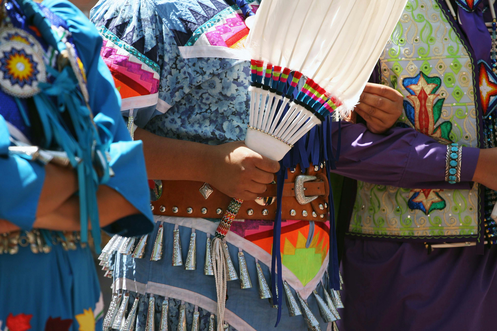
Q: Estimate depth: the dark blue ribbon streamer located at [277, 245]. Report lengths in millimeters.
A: Approx. 1118 millimeters.
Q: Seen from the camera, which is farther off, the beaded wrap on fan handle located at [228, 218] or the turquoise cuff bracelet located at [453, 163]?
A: The turquoise cuff bracelet.
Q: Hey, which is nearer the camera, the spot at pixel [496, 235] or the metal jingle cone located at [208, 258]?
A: The metal jingle cone located at [208, 258].
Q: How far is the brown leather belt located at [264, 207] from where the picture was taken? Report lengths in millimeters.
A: Approx. 1144 millimeters.
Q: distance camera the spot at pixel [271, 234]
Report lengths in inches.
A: Approx. 45 inches.
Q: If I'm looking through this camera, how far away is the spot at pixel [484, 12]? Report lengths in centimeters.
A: Approx. 142 centimeters.
